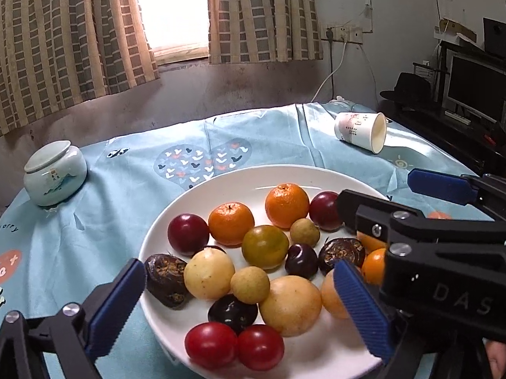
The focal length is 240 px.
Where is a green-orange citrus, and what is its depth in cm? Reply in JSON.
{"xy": [265, 247], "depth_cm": 19.1}
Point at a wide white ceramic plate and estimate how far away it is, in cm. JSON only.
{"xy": [317, 370], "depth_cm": 12.0}
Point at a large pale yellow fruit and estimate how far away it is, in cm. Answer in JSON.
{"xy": [289, 305], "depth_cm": 14.2}
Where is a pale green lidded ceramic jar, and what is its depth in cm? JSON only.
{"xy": [55, 173], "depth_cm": 31.7}
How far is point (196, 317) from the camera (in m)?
0.170
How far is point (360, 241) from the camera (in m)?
0.193
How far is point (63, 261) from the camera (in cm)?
23.0
